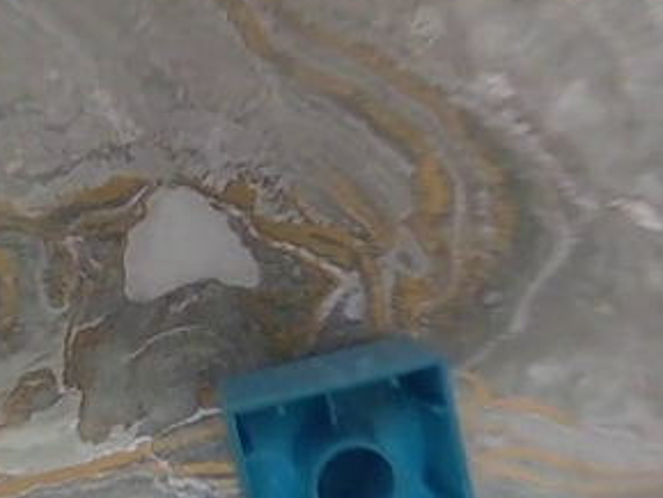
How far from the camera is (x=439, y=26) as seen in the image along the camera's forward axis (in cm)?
14.9

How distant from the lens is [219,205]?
0.472ft

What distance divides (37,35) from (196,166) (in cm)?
3.2

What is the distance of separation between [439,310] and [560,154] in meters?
0.033

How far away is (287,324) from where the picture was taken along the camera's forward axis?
14.7 centimetres

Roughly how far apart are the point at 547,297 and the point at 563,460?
2.8 centimetres

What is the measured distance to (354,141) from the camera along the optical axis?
14.7cm

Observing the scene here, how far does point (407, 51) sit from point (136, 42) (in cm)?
4.4

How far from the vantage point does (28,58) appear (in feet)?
0.451

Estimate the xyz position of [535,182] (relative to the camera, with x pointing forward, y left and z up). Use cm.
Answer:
(15.3, -3.3, 1.1)

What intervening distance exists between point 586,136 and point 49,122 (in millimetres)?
88

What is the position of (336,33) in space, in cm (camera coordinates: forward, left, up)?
(14.6, -0.1, 3.5)

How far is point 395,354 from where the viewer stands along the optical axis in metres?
0.134

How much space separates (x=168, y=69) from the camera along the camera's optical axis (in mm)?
142

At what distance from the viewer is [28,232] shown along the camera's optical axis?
0.456ft

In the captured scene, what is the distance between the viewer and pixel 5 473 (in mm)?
140

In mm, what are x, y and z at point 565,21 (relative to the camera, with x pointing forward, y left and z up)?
(153, -38, 38)
